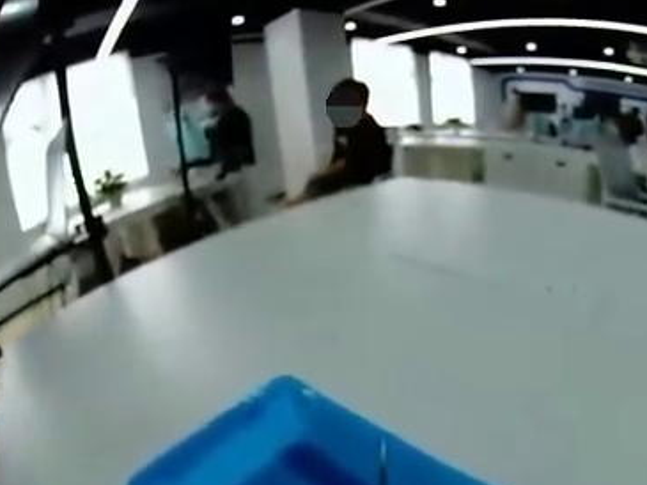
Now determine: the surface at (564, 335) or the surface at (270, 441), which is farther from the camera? the surface at (564, 335)
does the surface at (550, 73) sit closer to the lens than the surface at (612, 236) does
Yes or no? no
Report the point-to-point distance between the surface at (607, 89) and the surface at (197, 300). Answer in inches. 231.4 inches
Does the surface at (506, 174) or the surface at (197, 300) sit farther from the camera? the surface at (506, 174)
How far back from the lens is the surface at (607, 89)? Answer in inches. 155.9 inches
